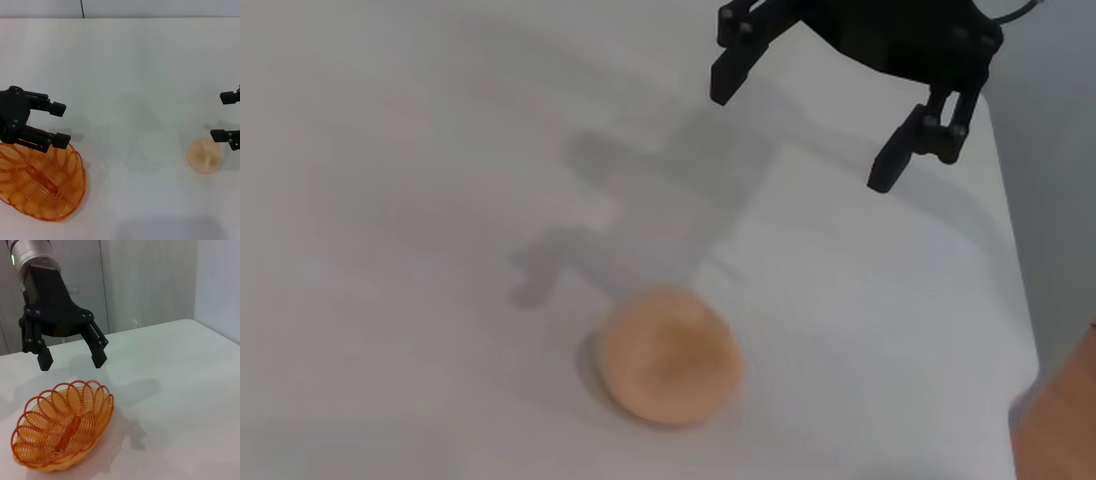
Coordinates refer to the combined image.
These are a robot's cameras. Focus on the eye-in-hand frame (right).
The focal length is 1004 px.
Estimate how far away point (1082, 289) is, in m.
0.975
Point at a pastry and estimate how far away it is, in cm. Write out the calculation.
Pixel: (666, 355)
Edges: (615, 307), (719, 411)
Size in pixels = √((719 - 615)² + (411 - 307)²) = 147 px
True size ≈ 7.0 cm
Distance from the camera = focal length · true size / size in pixels = 1004 · 7.0 / 147 = 47.8 cm
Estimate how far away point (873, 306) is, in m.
0.560
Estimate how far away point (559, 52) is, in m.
0.682
